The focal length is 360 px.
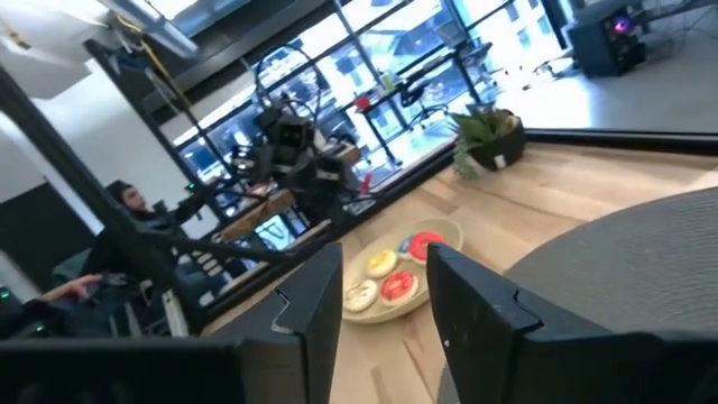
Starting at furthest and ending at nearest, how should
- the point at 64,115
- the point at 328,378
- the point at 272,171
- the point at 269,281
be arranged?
the point at 64,115 → the point at 269,281 → the point at 272,171 → the point at 328,378

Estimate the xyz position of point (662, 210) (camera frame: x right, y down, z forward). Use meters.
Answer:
(0.282, 0.008, 0.334)

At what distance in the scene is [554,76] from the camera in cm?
362.6

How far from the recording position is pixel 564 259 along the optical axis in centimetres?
34.8

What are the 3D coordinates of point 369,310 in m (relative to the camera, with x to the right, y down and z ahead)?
(0.015, 0.134, 0.451)

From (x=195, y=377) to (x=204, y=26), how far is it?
4180 mm

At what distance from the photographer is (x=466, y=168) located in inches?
25.05

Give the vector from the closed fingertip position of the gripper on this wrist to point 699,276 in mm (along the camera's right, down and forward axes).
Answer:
(238, 36, 154)

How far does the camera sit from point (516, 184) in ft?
1.76

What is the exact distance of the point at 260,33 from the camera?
11.958 ft

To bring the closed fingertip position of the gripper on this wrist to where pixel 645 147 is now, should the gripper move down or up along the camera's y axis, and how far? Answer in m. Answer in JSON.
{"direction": "up", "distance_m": 0.081}

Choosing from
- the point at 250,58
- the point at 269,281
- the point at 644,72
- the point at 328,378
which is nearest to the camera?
the point at 328,378

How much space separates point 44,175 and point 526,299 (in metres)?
2.84

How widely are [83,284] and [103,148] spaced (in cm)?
191.6

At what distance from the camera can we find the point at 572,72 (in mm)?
3452

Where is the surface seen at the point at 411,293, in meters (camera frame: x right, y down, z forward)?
(0.062, 0.106, 0.423)

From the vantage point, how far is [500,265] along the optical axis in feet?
1.30

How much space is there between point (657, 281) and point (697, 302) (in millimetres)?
30

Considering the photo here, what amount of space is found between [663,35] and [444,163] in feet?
10.81

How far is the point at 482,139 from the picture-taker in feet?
1.95

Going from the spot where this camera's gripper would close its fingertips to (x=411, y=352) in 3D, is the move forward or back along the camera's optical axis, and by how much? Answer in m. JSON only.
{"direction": "forward", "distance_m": 0.247}

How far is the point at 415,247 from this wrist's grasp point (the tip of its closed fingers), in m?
0.38

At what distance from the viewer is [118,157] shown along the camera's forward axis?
2.34m

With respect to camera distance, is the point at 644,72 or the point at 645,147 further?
the point at 644,72

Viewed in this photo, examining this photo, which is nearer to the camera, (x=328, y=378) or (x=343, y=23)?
(x=328, y=378)

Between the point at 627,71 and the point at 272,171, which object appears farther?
the point at 627,71

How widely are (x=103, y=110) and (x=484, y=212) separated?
261.6 cm
